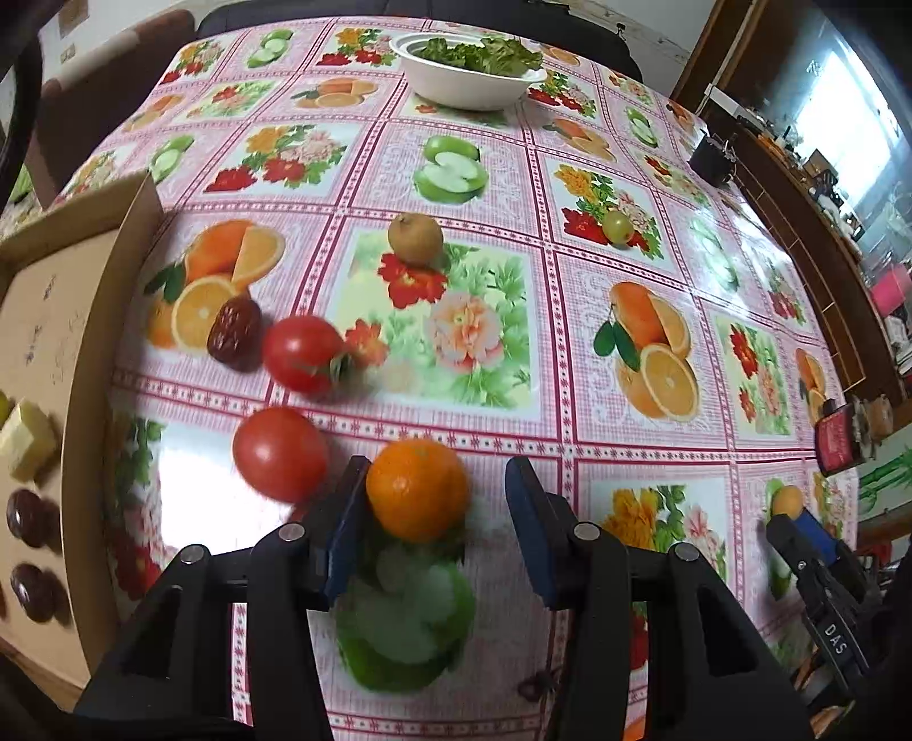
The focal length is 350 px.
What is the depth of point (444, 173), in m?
0.207
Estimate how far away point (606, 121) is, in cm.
31.3
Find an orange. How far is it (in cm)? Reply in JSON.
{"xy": [417, 488], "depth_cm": 9.9}
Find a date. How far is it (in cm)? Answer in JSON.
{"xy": [233, 337], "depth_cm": 12.4}
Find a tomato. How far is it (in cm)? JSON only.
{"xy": [280, 452], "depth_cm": 9.9}
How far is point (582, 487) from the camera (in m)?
0.135
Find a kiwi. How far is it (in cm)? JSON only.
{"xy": [415, 240], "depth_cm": 15.5}
